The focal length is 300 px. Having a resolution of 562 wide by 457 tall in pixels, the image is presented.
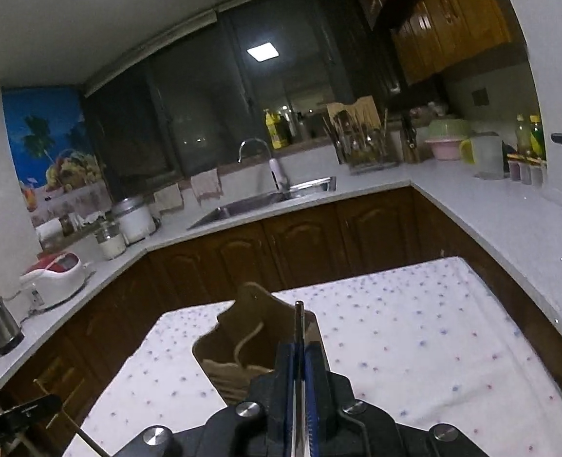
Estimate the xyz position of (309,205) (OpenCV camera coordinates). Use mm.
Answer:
(129, -105, 1347)

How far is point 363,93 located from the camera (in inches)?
69.85

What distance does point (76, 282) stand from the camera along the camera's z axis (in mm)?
1139

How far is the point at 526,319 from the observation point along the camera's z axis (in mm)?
368

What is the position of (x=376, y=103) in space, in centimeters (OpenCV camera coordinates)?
(59.8, -83.2, 176.4)

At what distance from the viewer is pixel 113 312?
123.4cm

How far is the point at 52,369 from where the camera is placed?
802 mm

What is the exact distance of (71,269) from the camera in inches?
43.80

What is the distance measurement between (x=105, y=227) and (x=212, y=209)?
0.729 meters

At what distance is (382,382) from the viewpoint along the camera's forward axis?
0.351 meters

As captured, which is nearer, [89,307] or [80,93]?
[89,307]

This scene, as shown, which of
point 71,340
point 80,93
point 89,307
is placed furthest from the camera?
point 80,93

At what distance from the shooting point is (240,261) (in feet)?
4.927

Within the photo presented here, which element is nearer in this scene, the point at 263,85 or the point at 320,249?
the point at 320,249

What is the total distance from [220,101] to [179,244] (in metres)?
1.091

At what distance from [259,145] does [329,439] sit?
193.9 centimetres

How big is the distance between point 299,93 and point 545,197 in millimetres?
1614
